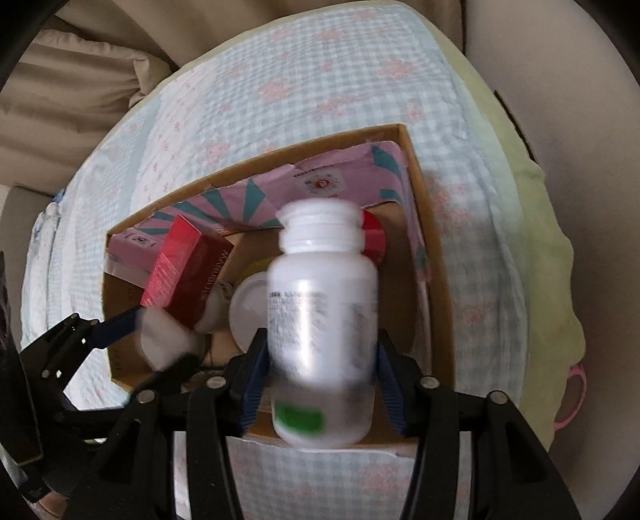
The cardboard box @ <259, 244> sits 9.1 inches from the camera.
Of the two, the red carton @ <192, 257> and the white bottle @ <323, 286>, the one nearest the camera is the white bottle.
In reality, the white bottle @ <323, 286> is 1.9 inches wide.
